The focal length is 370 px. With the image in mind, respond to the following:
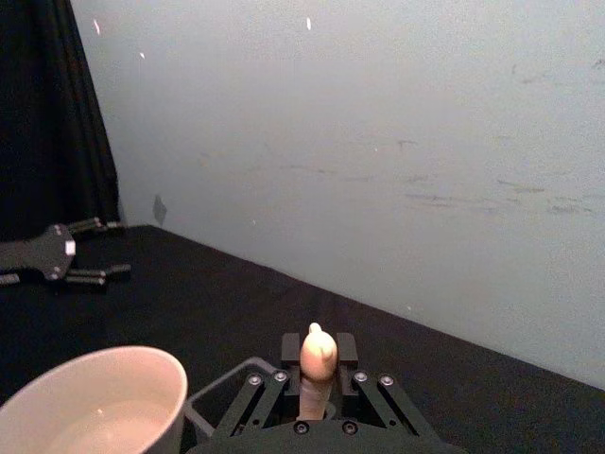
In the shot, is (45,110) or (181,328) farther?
(45,110)

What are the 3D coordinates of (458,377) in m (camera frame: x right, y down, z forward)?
(0.157, 0.150, 0.369)

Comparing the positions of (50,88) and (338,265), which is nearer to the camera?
(338,265)

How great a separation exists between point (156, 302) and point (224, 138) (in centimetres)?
28.5

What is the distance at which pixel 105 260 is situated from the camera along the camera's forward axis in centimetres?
71.2

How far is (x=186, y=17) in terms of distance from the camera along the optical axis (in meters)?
0.603

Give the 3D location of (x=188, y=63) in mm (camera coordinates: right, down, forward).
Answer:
(-191, -280, 633)

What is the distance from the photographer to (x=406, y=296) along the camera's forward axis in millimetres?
470

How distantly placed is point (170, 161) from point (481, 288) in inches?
24.48

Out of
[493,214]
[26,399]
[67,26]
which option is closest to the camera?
[26,399]

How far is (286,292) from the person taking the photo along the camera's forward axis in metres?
0.547

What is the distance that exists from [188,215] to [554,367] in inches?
25.89

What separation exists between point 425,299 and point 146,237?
61.3 cm

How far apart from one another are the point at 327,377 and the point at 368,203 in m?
0.344

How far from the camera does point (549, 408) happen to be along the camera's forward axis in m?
0.328

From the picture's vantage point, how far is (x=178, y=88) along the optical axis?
2.216 feet

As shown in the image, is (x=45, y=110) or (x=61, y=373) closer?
(x=61, y=373)

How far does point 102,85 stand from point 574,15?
918 mm

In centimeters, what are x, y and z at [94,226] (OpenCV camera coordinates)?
(-24.0, -0.1, 43.1)

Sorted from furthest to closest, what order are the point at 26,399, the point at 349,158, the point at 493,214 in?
the point at 349,158 > the point at 493,214 > the point at 26,399

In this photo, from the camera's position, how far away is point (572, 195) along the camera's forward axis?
12.75 inches

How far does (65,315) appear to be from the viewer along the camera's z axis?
0.526 metres

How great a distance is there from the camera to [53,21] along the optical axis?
2.765 ft
